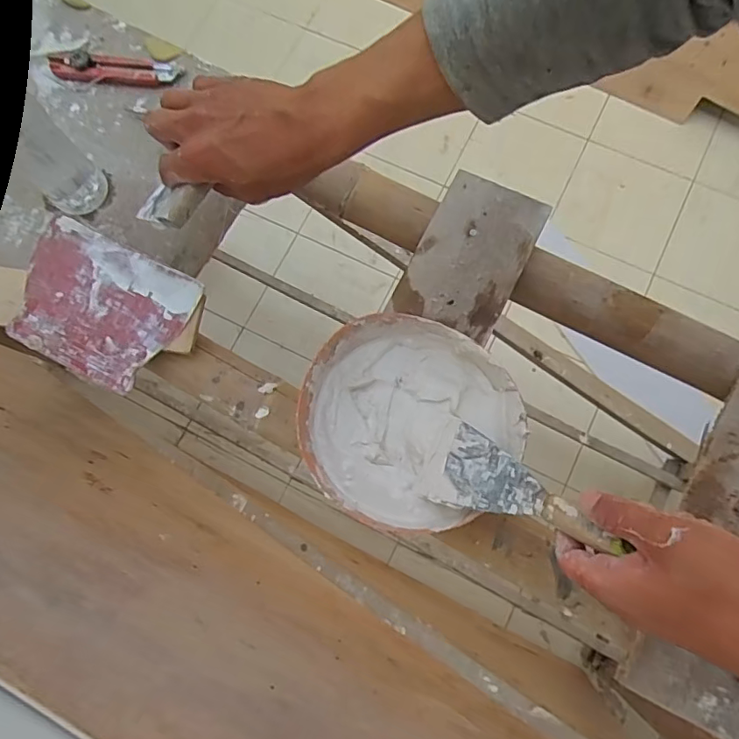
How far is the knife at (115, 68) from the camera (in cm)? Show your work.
Opposite edges: (48, 63), (184, 74)
Physical size parallel to the image plane ≈ 14.7 cm
Size in pixels = √((184 − 48)² + (74 − 63)²) = 136 px
Focal length ≈ 530 px
Depth = focal length × physical size / size in pixels = 530 × 14.7 / 136 = 57.3 cm
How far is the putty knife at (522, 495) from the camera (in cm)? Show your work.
Opposite edges: (458, 427), (633, 552)
Physical size parallel to the image plane ≈ 15.4 cm
Size in pixels = √((633 − 458)² + (552 − 427)²) = 215 px
Depth = focal length × physical size / size in pixels = 530 × 15.4 / 215 = 38.0 cm
